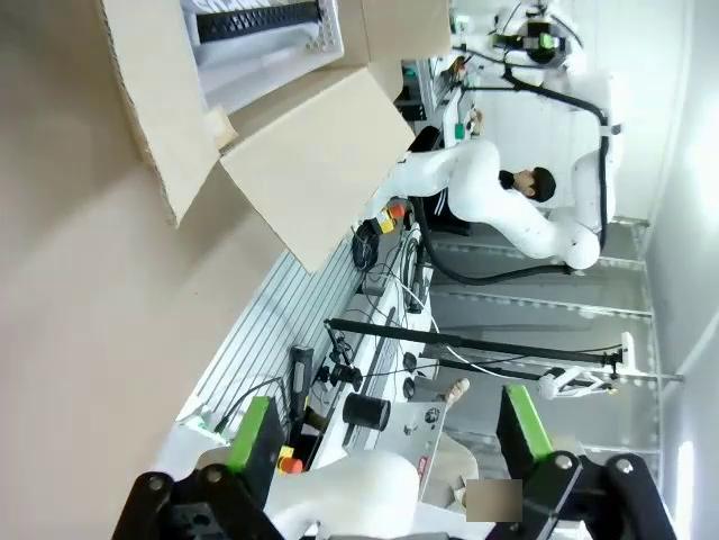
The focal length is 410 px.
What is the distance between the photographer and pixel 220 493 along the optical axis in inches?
3.44

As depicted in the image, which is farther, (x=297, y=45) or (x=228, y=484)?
(x=297, y=45)

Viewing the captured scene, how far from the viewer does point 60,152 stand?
0.225 metres

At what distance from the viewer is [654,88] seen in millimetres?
2026

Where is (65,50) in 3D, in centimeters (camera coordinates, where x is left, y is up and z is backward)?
(20.9, 16.0, -20.3)

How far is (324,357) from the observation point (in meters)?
0.856

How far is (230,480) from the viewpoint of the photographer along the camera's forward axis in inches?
3.61

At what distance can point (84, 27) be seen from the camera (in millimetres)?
208

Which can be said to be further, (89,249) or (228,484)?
(89,249)

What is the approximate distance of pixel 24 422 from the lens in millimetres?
224

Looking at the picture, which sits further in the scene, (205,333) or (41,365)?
(205,333)

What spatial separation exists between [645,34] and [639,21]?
0.092 meters

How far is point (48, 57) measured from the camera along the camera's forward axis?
0.193 m

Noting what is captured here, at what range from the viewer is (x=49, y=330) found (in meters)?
0.242

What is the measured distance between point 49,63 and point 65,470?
32.4cm

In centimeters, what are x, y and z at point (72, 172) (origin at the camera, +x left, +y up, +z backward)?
(20.8, 7.5, -23.8)

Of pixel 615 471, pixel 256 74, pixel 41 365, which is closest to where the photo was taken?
pixel 615 471

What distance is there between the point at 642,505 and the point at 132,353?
36.2cm

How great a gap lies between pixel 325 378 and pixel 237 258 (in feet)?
1.609

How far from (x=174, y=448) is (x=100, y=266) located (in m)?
0.210

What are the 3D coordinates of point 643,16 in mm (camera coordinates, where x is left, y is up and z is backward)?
(-1758, 1608, -1702)

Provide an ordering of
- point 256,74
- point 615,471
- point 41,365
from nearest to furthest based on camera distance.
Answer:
point 615,471 < point 41,365 < point 256,74

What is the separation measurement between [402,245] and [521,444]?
101.8 centimetres
